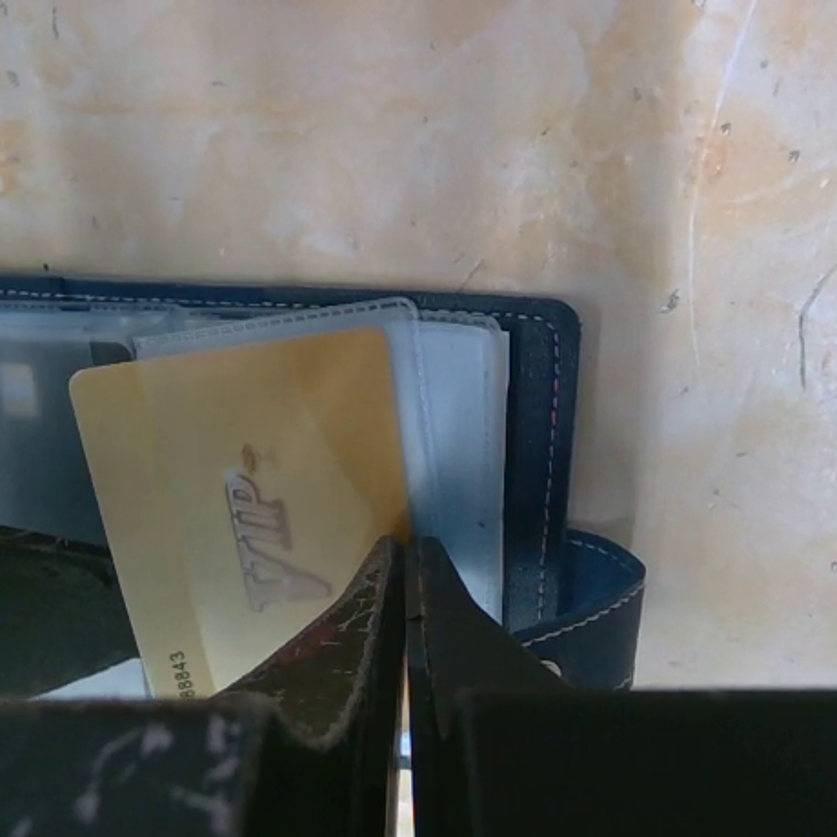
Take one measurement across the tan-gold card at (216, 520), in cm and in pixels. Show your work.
Real span ≈ 5.6 cm
Edges: (110, 538), (404, 489)
Span in pixels = √((404 − 110)² + (538 − 489)²) = 298 px
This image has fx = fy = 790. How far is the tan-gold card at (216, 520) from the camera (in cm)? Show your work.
Depth = focal length × real span ÷ span in pixels = 790 × 5.6 ÷ 298 = 14.8 cm
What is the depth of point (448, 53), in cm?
12.6
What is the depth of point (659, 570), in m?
0.14
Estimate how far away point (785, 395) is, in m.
0.13
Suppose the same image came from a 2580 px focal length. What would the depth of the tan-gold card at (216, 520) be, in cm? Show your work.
Depth = focal length × real span ÷ span in pixels = 2580 × 5.6 ÷ 298 = 48.5 cm
